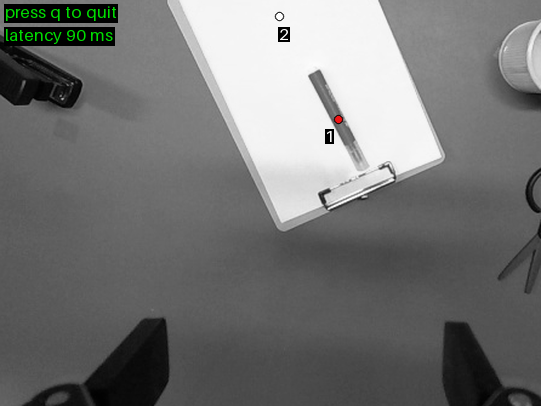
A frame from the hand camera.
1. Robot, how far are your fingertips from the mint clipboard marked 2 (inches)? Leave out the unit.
17.5
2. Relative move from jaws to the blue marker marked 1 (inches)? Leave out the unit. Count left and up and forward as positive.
(-0.5, +2.6, +15.4)
